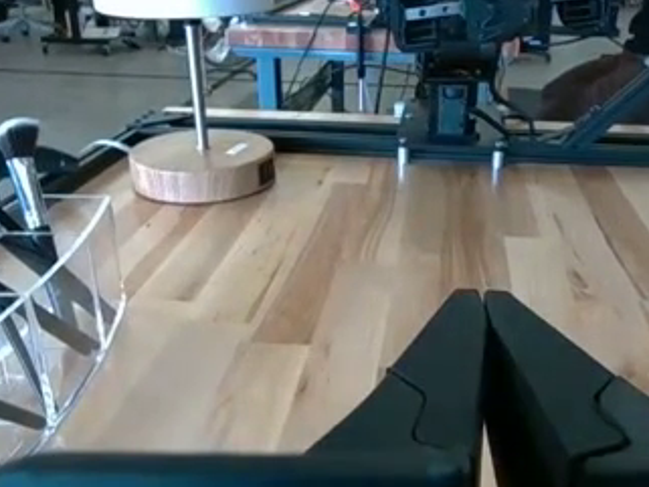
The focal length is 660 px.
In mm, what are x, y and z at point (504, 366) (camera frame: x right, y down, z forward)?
(23, 16, 83)

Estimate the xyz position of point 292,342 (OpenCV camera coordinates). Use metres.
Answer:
(-0.018, 0.062, 0.423)

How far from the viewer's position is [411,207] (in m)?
0.61

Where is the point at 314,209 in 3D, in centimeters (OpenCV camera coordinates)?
(-0.7, -3.2, 61.5)

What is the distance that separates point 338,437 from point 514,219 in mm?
546

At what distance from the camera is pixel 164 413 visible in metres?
0.37

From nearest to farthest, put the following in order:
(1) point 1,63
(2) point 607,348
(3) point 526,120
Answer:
(2) point 607,348 < (3) point 526,120 < (1) point 1,63

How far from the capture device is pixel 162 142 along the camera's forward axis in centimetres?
70.2

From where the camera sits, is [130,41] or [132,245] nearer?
[132,245]

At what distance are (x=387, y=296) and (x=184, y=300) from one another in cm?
13.9

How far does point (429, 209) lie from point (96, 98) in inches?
160.61

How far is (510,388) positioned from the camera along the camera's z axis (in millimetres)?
81

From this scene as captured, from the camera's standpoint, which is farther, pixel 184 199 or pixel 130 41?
pixel 130 41

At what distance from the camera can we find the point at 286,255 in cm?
53.0

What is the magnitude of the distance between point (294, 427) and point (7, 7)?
16.828 ft

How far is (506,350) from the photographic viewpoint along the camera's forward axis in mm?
83

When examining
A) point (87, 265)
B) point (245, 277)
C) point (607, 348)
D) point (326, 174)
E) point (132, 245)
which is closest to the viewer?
point (607, 348)

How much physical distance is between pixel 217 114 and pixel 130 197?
0.800 feet

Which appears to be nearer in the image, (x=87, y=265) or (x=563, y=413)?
(x=563, y=413)

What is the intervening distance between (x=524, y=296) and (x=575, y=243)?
10.8 centimetres

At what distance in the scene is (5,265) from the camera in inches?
16.53

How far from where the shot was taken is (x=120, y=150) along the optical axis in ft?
2.47

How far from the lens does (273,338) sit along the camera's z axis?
427 millimetres
